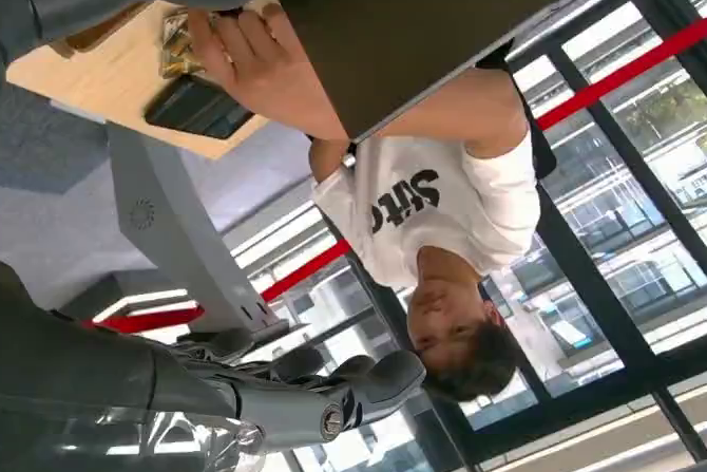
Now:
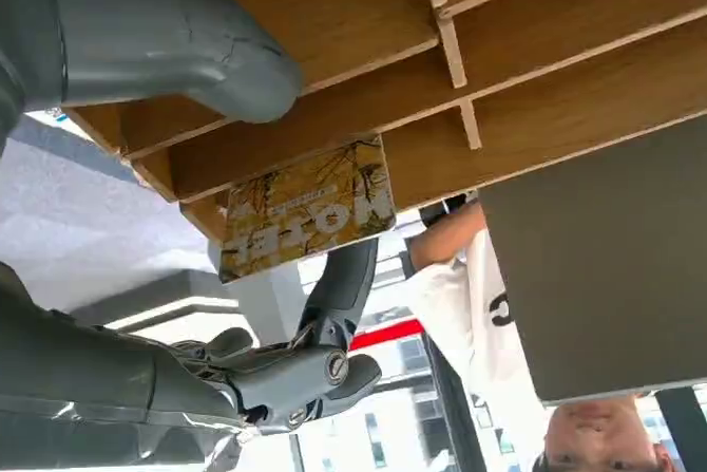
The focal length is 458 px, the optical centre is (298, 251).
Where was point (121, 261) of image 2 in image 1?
[39, 280]
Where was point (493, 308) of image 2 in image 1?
[384, 194]
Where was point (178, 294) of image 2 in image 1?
[114, 296]
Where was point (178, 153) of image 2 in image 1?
out of view
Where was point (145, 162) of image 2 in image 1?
out of view
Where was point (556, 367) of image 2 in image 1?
[357, 113]
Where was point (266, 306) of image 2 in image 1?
[191, 264]
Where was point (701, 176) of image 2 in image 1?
out of view
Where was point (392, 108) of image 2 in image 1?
out of view
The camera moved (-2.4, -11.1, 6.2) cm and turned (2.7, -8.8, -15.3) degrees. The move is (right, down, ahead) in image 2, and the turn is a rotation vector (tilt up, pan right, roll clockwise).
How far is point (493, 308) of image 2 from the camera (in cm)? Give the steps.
In image 1: (384, 194)
Lens distortion: small
Corrected for the turn = (384, 194) rotated by (-2.7, 8.8, 15.3) degrees = (468, 249)
Disparity in y = 249 - 308 = -59 px
Pixels from centre = 249 - 251 = -2 px
Depth = (focal length * move down - pixels from centre * move ahead) / disparity = (458 * (-11.1) - (-2) * 6.2) / (-59) = (-5083.8 - (-12.4)) / (-59) = -5071.4 / (-59) = 86.0 cm
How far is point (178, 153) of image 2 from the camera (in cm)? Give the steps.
In image 1: out of view, so can't triangulate
Depth by eye ~ 16.2 cm
